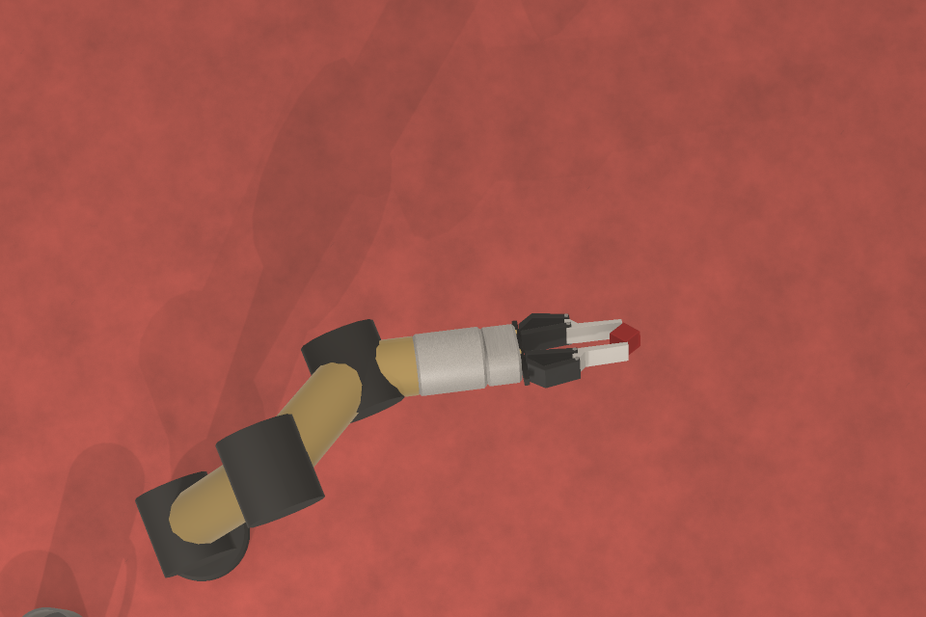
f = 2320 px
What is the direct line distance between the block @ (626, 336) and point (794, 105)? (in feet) 1.6 feet.
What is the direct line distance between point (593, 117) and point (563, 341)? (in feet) 1.3 feet.
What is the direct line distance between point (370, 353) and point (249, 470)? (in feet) 0.7 feet.
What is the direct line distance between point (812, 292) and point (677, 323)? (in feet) 0.6 feet.
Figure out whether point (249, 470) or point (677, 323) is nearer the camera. Point (249, 470).
